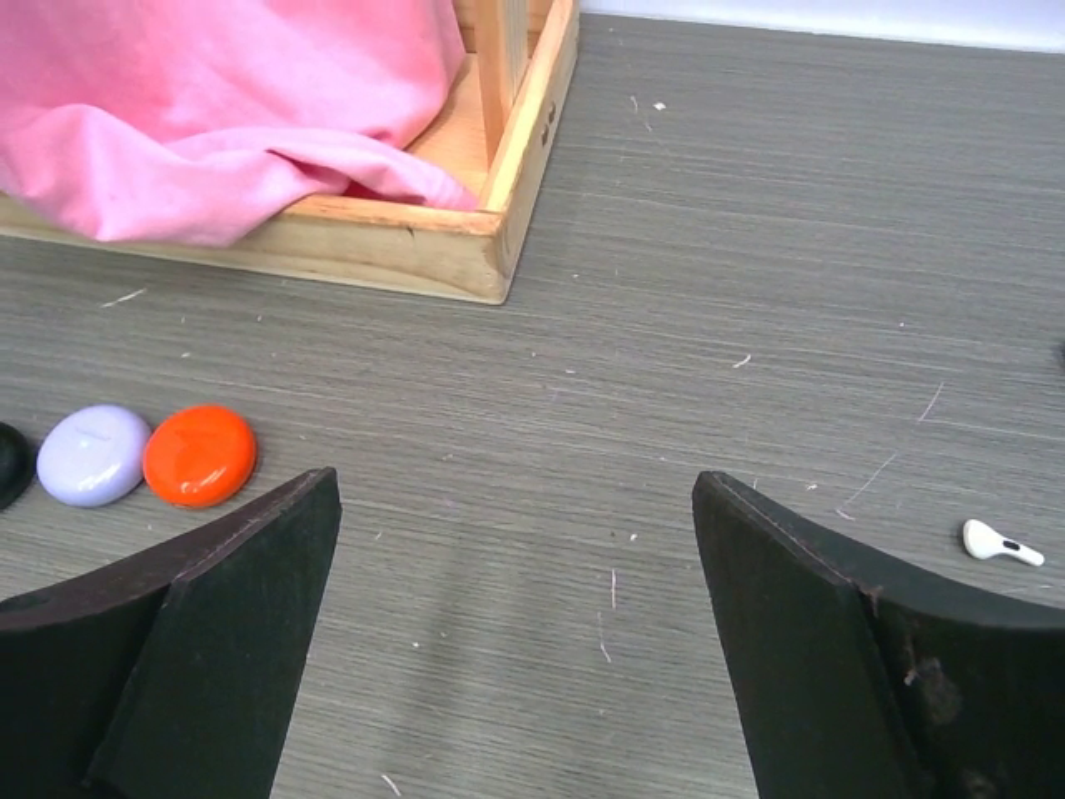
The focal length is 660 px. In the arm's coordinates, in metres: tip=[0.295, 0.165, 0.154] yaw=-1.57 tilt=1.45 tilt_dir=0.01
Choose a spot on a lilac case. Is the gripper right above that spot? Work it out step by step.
Lilac case: pixel (92, 455)
Going straight down, the gripper lands at: (532, 637)
Error right in the image ~ -0.196 m
Error up in the image ~ 0.074 m
Image right, in the arm's axes = (cos(yaw), sin(yaw)) = (cos(-1.57), sin(-1.57)) = (0.001, -1.000)
Image up, in the arm's axes = (-sin(yaw), cos(yaw)) = (1.000, 0.001)
Move = error right * image right + error up * image up = -0.196 * (0.001, -1.000) + 0.074 * (1.000, 0.001) = (0.074, 0.196) m
Goal = tip + move = (0.295, 0.165) + (0.074, 0.196) = (0.369, 0.361) m
Distance to move = sqrt(0.074**2 + 0.196**2) = 0.210 m
Lined up (within 0.02 m)? 0.210 >= 0.02, so no
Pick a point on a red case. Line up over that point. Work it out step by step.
Red case: pixel (202, 455)
Going straight down, the gripper lands at: (532, 637)
Error right in the image ~ -0.146 m
Error up in the image ~ 0.073 m
Image right, in the arm's axes = (cos(yaw), sin(yaw)) = (cos(-1.57), sin(-1.57)) = (0.001, -1.000)
Image up, in the arm's axes = (-sin(yaw), cos(yaw)) = (1.000, 0.001)
Move = error right * image right + error up * image up = -0.146 * (0.001, -1.000) + 0.073 * (1.000, 0.001) = (0.073, 0.146) m
Goal = tip + move = (0.295, 0.165) + (0.073, 0.146) = (0.368, 0.311) m
Distance to move = sqrt(0.073**2 + 0.146**2) = 0.163 m
Lined up to begin with (within 0.02 m)? 0.163 >= 0.02, so no
